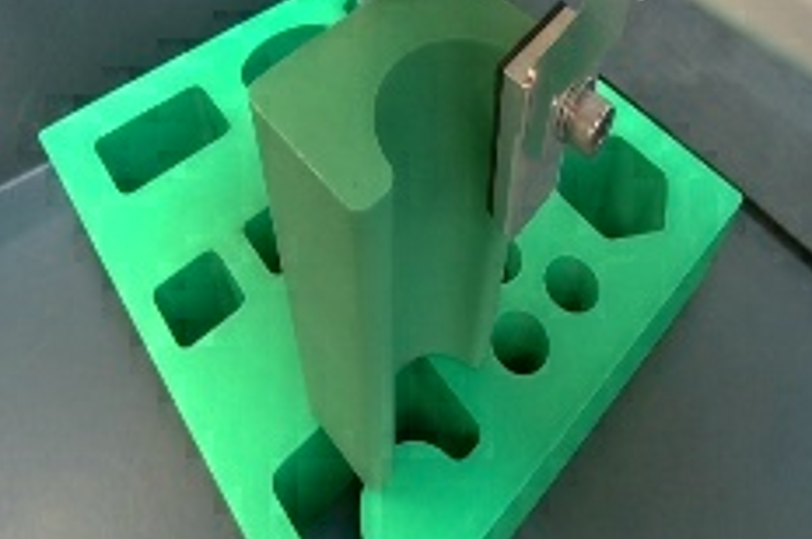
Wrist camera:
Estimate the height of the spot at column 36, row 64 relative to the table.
3.8 cm
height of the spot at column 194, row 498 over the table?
0.0 cm
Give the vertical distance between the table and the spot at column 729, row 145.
1.9 cm
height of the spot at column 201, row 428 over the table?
4.9 cm
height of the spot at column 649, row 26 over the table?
3.6 cm
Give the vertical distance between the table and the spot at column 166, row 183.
4.9 cm
